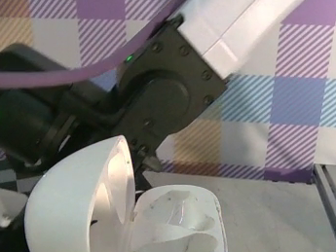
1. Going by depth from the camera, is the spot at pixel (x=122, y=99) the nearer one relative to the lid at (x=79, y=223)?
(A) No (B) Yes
A
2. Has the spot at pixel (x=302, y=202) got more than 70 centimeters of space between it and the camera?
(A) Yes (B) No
B
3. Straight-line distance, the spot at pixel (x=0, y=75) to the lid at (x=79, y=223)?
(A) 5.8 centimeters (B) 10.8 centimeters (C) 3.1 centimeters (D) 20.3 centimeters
D
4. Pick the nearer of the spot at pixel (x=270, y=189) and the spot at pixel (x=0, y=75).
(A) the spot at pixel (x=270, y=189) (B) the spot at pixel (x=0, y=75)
B
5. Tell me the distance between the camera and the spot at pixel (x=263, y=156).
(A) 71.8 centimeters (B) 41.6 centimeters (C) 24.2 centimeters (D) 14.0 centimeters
A
